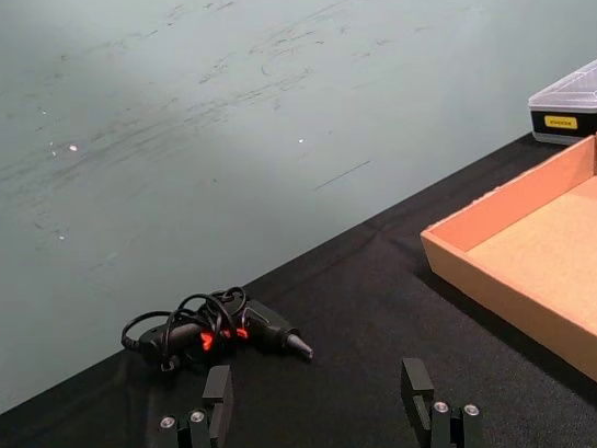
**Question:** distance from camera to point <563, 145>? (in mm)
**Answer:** about 465 mm

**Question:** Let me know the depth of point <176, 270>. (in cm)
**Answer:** about 71.1 cm

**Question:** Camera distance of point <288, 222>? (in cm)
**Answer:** about 74.7 cm

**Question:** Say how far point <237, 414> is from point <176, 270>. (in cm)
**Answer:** about 43.8 cm

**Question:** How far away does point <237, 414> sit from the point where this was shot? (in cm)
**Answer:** about 30.7 cm

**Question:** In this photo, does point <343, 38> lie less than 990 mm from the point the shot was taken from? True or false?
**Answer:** true

